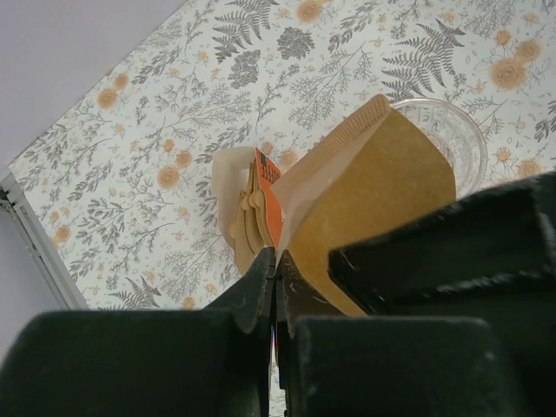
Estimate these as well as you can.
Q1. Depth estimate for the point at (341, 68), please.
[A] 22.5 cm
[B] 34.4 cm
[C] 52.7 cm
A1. [C] 52.7 cm

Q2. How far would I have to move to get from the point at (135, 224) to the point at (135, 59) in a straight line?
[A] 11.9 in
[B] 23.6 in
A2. [A] 11.9 in

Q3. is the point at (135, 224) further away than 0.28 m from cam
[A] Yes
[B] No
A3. [A] Yes

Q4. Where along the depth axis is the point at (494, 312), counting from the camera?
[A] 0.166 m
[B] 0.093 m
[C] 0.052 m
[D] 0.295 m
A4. [B] 0.093 m

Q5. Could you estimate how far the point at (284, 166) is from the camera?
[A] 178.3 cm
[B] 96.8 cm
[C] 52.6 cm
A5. [C] 52.6 cm

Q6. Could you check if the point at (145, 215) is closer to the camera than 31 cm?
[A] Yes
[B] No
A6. [B] No

